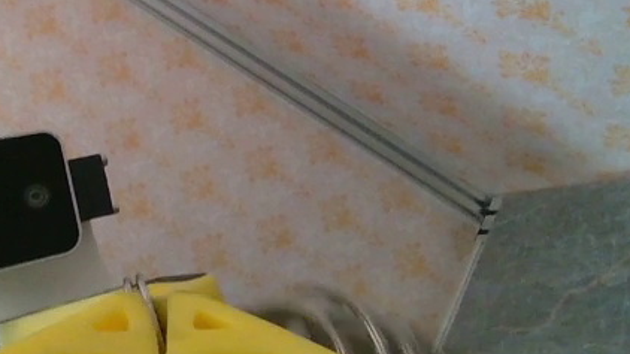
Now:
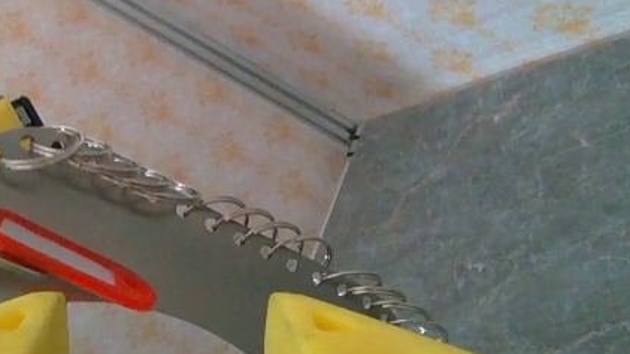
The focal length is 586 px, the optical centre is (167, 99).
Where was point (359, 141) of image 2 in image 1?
[495, 218]
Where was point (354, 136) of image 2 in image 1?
[487, 211]
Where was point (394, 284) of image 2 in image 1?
out of view
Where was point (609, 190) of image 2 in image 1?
out of view
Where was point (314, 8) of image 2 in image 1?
[457, 68]
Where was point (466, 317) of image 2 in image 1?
out of view
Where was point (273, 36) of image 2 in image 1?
[402, 95]
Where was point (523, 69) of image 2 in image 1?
out of view
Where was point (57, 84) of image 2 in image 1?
[159, 131]
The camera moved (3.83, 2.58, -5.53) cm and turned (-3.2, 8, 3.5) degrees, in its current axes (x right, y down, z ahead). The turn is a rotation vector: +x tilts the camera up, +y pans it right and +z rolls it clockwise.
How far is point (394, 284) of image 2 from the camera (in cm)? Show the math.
Match in image 1: out of view, so can't triangulate
Depth ≈ 61.1 cm
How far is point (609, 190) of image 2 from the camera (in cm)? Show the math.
Match in image 1: out of view, so can't triangulate
Depth ≈ 43.7 cm
